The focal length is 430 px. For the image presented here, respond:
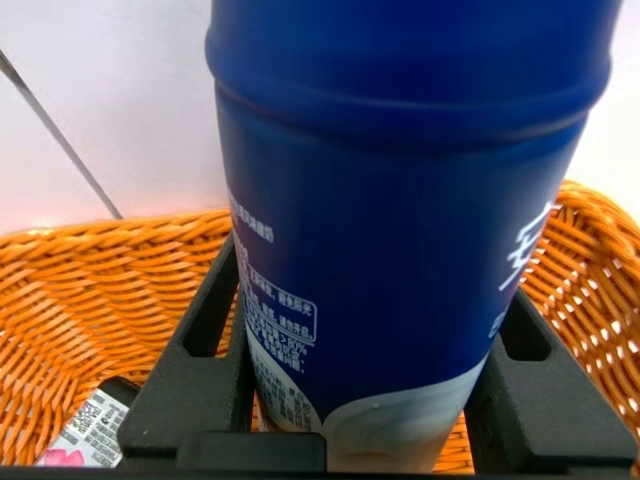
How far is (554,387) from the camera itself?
74 mm

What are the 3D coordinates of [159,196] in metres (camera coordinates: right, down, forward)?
(-0.075, -0.020, 0.201)

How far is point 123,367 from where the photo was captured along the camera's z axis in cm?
23.7

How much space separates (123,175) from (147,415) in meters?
0.15

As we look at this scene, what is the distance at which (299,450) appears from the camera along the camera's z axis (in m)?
0.06

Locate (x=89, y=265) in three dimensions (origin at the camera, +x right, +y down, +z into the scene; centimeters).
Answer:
(-10.4, 1.1, 19.2)

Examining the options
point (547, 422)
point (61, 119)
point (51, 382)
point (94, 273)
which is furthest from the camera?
point (51, 382)

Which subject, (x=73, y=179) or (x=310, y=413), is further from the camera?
(x=73, y=179)

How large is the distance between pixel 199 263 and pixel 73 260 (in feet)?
0.18

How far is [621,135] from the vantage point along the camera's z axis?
21.0 centimetres

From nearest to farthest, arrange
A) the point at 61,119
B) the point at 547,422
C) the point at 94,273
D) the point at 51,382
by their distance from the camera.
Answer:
the point at 547,422
the point at 61,119
the point at 94,273
the point at 51,382

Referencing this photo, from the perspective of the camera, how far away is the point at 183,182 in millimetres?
197

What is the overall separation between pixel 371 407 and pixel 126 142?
0.517ft

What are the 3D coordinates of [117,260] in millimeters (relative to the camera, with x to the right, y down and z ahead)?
(-91, 9, 191)

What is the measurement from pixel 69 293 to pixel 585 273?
9.50 inches

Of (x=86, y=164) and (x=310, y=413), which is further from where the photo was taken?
(x=86, y=164)

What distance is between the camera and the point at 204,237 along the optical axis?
7.26 inches

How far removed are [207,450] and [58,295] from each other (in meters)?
0.18

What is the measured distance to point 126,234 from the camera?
0.18 metres

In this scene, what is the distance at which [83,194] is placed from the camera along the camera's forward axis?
0.20 m

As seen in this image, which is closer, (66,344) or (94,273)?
(94,273)

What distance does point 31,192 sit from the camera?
192mm
